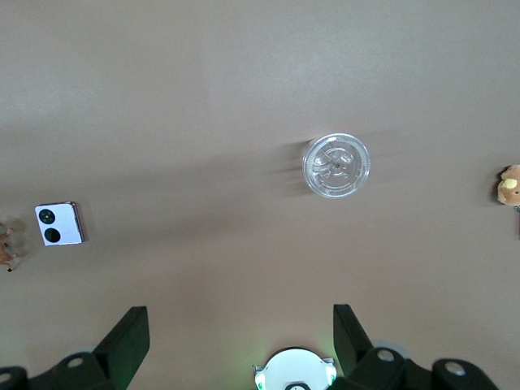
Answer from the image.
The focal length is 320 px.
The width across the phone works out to 3 inches.
